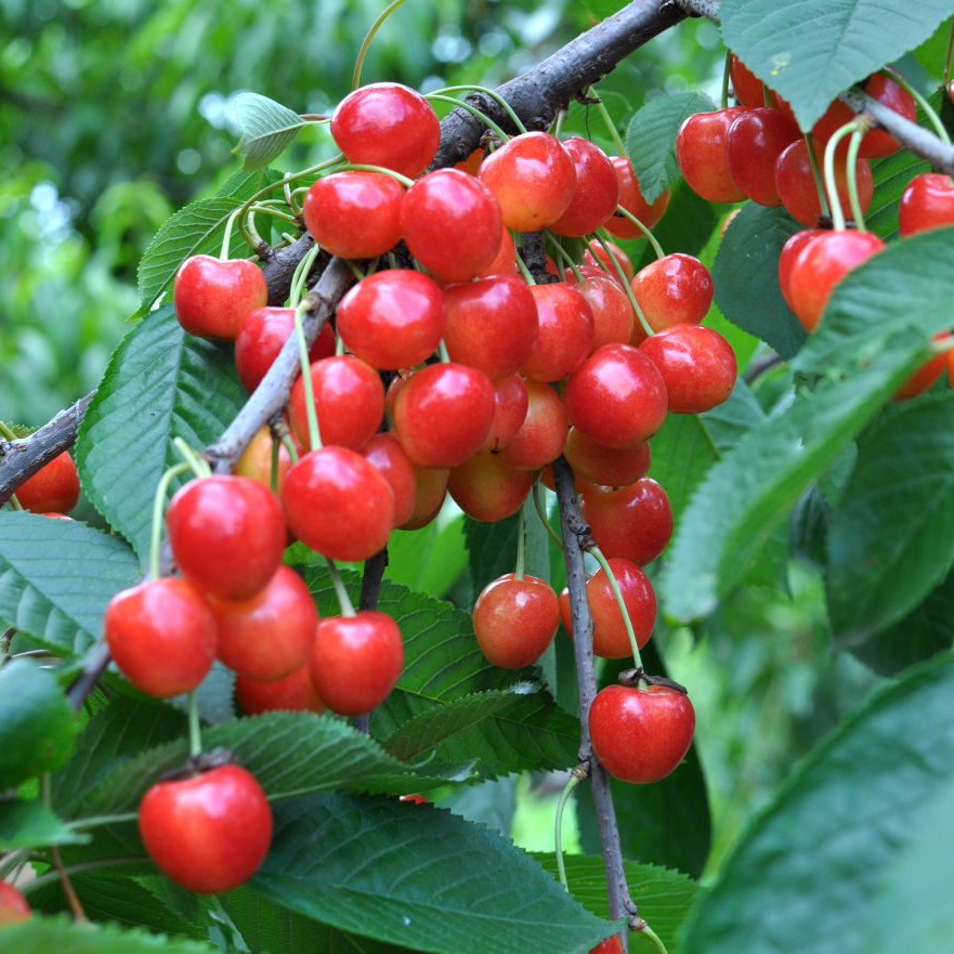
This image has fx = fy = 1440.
[request] Is it the dark green leaf at 44,573 or the green leaf at 774,475 that's farther from the camera? Answer in a sentence.
[reply] The farther one is the dark green leaf.
[request] The green leaf at 774,475 and the dark green leaf at 44,573: distance in inches? Tell me briefly.
[reply] About 5.8 inches, straight-line.
[request] What width must the gripper clear to close on the red cherry at 207,828 in inches? Tell me briefly.
[reply] roughly 0.8 inches
